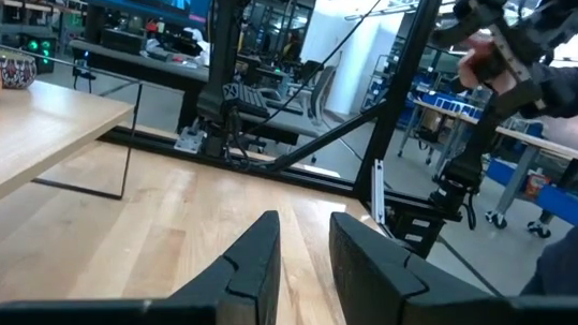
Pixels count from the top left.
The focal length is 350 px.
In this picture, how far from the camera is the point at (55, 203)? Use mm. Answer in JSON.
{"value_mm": 454}
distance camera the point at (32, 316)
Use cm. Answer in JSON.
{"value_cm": 3.4}
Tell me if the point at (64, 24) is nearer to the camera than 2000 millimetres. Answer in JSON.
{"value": false}
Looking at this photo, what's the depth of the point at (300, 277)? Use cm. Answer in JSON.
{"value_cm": 47.2}
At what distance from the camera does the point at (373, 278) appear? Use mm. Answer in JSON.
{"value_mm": 72}
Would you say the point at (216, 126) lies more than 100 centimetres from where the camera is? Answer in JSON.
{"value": false}
